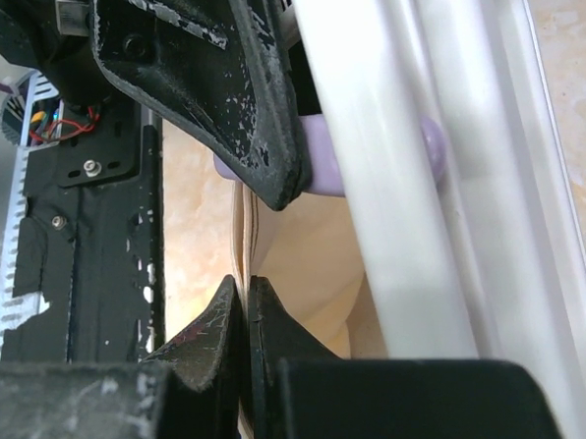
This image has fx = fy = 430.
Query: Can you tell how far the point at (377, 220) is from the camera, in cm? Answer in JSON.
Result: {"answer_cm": 6.2}
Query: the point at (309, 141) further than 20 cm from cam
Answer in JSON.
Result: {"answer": false}
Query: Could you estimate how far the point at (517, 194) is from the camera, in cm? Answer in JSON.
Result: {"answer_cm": 8.4}
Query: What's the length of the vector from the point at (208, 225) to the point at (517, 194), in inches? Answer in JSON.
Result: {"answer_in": 9.7}
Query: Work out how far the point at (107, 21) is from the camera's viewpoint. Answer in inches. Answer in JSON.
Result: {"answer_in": 4.5}
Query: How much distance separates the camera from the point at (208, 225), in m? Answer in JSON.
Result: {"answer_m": 0.306}
